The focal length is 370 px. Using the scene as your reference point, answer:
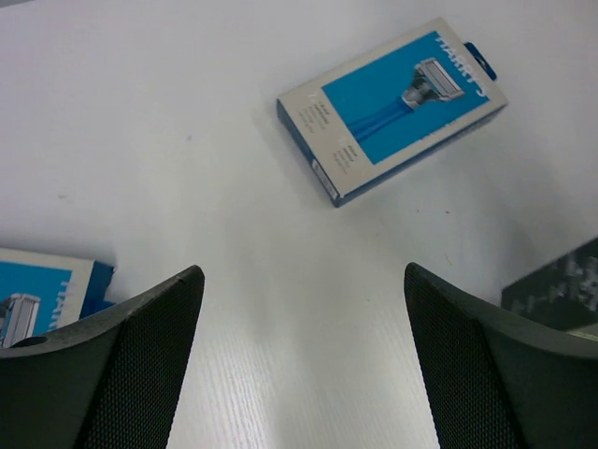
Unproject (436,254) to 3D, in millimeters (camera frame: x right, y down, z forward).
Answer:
(124, 27, 341)

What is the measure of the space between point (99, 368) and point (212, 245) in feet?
0.86

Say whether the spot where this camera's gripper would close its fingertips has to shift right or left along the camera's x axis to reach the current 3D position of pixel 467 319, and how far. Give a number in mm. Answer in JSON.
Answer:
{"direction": "right", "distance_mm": 42}

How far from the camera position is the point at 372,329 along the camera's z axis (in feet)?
1.06

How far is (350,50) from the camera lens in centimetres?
38.8

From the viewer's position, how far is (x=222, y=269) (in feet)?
1.08

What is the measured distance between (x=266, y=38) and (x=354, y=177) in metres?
0.19

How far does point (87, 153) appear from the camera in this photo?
34.9 centimetres

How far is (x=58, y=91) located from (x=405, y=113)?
1.124ft

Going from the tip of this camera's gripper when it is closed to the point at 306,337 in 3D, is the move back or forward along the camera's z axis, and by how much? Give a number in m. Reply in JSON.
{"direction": "forward", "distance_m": 0.170}

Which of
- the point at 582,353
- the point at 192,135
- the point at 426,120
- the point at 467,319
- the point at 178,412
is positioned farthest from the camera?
the point at 192,135

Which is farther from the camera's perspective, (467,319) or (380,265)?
(380,265)

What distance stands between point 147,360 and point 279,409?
9.50 inches

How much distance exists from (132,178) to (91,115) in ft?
0.27

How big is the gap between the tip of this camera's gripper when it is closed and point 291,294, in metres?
0.18

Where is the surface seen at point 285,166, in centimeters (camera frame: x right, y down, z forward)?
(-1.8, -5.7, 35.5)

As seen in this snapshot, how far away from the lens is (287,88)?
14.74 inches

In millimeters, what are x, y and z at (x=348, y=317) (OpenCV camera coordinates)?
(39, 81, 325)

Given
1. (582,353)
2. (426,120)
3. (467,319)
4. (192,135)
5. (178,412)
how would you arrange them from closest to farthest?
(582,353) → (467,319) → (178,412) → (426,120) → (192,135)

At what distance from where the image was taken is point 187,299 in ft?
0.42

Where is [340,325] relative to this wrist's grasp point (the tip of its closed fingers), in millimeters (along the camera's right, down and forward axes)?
(34, 70, 174)

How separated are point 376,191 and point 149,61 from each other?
0.876 ft

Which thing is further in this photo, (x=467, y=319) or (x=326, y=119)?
(x=326, y=119)

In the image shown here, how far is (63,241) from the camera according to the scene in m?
0.33

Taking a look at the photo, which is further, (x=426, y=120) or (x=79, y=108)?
(x=79, y=108)

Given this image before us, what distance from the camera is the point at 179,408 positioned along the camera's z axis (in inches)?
11.88

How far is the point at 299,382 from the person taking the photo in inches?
12.24
